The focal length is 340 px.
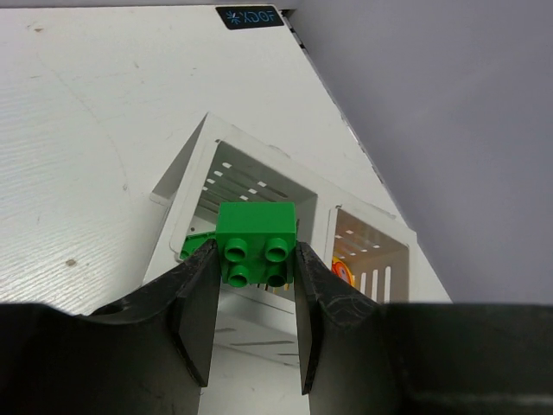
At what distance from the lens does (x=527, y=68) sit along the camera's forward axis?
37.7 centimetres

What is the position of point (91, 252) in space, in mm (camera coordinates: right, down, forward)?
(-137, 32, 258)

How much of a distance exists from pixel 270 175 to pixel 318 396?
15.1 centimetres

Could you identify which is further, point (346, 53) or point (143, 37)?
point (346, 53)

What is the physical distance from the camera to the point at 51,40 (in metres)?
0.295

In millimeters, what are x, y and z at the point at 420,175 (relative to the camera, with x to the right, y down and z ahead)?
(224, -53, 504)

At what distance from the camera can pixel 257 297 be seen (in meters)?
0.174

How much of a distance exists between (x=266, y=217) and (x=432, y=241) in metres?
0.468

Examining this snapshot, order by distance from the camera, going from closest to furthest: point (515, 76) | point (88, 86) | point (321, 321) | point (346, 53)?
point (321, 321) → point (88, 86) → point (515, 76) → point (346, 53)

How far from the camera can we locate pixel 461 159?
0.458 meters

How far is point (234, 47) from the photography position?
417mm

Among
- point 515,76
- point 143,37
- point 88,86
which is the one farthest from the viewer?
point 515,76

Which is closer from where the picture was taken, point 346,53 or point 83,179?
point 83,179

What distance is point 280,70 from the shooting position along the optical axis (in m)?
0.449

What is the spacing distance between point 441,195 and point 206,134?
1.370 feet

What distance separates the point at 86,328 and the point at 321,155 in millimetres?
415

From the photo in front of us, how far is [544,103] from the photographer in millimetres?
378

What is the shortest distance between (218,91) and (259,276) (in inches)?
11.43

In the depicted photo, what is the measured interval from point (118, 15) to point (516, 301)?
616 mm

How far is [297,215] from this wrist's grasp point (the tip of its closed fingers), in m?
0.090

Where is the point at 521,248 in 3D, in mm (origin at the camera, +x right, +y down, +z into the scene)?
(338, 51, 451)

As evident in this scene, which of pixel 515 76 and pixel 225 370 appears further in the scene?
pixel 515 76

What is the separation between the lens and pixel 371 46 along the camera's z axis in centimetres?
48.0

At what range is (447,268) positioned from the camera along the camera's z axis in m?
0.528

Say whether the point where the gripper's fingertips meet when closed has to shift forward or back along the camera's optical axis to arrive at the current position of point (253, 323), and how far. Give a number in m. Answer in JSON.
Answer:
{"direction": "forward", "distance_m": 0.024}

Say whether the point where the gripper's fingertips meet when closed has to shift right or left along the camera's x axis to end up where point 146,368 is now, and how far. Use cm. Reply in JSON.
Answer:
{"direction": "left", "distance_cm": 1.7}

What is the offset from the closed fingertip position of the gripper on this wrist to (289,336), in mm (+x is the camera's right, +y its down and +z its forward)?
(16, 53, 38)
